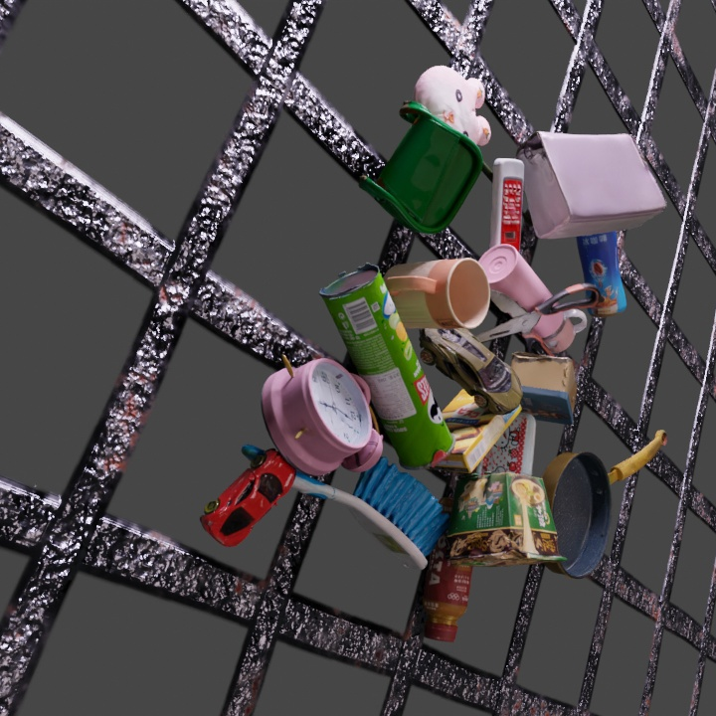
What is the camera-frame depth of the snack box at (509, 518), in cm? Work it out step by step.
Opposite edges: (439, 556), (565, 557)
Real size parallel to the image plane: about 15.4 cm
Apparent size = sqrt((565 - 439)^2 + (557 - 556)^2) = 126 px
Focal length: about 910 px
Distance = focal length * real size / apparent size = 910 * 15.4 / 126 = 111.2 cm
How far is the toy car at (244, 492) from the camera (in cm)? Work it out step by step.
Opposite edges: (280, 454), (207, 533)
Real size parallel to the image plane: about 10.5 cm
Apparent size = sqrt((280 - 207)^2 + (533 - 454)^2) = 108 px
Distance = focal length * real size / apparent size = 910 * 10.5 / 108 = 88.5 cm
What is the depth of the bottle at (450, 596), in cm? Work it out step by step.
Opposite edges: (451, 563), (438, 641)
Real size parallel to the image plane: about 10.0 cm
Apparent size = sqrt((451 - 438)^2 + (641 - 563)^2) = 79 px
Distance = focal length * real size / apparent size = 910 * 10.0 / 79 = 115.2 cm
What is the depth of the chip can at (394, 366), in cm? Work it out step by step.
Opposite edges: (346, 272), (433, 466)
Real size parallel to the image plane: about 23.7 cm
Apparent size = sqrt((433 - 346)^2 + (466 - 272)^2) = 213 px
Distance = focal length * real size / apparent size = 910 * 23.7 / 213 = 101.3 cm
